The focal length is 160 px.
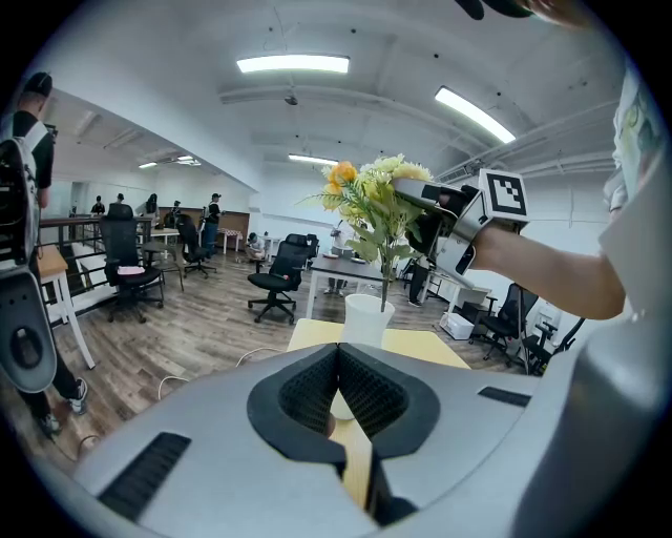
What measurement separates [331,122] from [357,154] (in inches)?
55.80

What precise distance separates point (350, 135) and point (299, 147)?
169.7 cm

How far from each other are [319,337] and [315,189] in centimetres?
580.3

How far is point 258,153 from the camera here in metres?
4.305

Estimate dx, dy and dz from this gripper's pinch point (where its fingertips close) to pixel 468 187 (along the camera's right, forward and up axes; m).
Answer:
(0.162, 0.047, 0.155)

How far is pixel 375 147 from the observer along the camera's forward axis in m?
3.678

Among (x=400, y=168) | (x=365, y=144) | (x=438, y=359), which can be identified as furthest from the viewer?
(x=365, y=144)

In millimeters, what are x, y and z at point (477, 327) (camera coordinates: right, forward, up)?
(2470, 2152, -1078)

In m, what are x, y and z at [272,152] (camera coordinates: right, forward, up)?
(-2.163, 4.461, 3.818)

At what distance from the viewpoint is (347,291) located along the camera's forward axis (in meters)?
3.543

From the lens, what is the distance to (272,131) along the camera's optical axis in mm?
3410

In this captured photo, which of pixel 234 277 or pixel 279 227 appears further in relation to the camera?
pixel 279 227

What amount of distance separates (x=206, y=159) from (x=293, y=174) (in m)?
3.360

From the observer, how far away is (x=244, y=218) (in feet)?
18.312

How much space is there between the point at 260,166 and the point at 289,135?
1.773 metres

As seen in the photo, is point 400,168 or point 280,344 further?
point 280,344

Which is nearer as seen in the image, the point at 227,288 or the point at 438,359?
the point at 438,359

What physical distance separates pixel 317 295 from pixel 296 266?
100.3 cm

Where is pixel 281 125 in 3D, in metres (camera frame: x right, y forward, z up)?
(-1.408, 3.160, 3.616)

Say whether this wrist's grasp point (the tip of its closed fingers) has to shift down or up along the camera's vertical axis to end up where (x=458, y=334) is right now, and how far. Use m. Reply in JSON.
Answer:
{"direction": "down", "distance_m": 1.051}

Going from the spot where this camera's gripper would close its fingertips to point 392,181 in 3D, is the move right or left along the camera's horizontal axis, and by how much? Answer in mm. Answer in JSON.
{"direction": "right", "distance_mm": 75}

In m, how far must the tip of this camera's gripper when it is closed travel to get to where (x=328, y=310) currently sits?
2.512

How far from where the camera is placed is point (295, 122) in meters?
3.036

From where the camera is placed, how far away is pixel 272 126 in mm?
3193

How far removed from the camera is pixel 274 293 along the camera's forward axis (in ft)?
6.607

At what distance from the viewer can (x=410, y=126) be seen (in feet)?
8.524

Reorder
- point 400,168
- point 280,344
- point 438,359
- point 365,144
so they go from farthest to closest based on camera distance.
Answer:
point 365,144 > point 280,344 > point 438,359 > point 400,168
